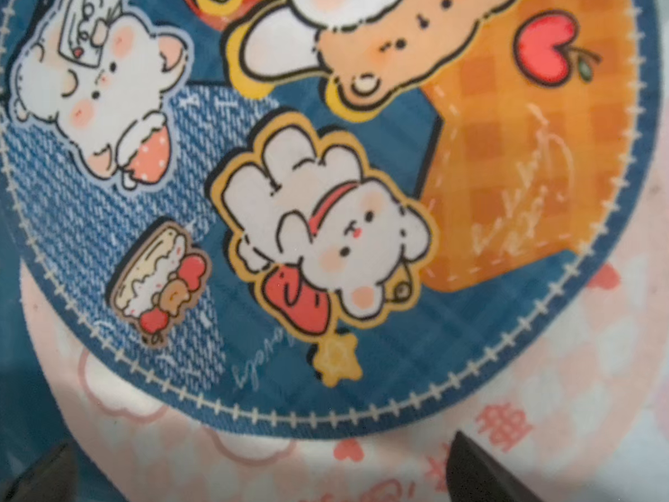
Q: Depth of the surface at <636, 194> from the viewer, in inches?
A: 4.6
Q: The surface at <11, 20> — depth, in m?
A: 0.107
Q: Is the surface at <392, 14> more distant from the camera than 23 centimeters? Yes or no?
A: No.
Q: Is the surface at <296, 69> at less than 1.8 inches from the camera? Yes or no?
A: No.
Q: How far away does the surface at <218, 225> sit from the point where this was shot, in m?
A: 0.116
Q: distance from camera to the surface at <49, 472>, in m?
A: 0.073
